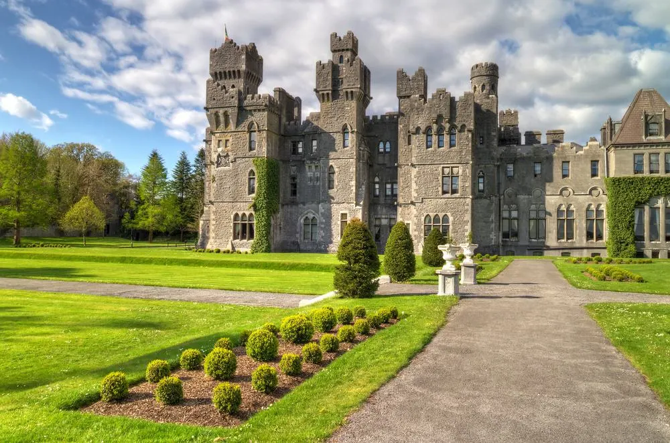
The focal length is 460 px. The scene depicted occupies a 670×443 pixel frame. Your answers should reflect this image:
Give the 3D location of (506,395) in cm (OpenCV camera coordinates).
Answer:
(291, 295, 788)

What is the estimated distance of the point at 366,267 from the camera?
1889 cm

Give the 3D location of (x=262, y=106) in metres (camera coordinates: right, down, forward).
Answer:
(-7.42, -11.87, 47.84)

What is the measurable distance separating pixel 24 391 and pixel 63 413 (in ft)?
5.29

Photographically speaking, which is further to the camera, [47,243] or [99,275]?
[47,243]

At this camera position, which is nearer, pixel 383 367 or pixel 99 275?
pixel 383 367

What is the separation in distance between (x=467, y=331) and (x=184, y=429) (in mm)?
8300

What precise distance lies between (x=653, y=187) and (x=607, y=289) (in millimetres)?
24050

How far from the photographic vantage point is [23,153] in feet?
182

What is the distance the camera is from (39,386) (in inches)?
326

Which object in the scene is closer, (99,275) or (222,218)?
(99,275)

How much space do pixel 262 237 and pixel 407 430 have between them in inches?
1640

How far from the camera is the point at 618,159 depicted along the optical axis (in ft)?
131

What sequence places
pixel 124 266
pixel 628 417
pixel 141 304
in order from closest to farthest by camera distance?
1. pixel 628 417
2. pixel 141 304
3. pixel 124 266

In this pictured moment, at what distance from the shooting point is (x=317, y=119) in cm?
4906

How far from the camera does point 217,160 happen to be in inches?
1970

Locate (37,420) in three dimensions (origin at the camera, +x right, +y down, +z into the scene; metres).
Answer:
(-4.28, 2.86, 6.68)

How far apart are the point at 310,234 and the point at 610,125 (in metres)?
30.0

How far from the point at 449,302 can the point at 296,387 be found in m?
9.68

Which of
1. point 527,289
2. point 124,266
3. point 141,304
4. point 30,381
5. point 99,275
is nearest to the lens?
point 30,381

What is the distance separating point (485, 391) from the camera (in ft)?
26.5

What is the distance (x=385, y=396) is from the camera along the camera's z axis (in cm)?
776

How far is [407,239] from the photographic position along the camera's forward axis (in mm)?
23500
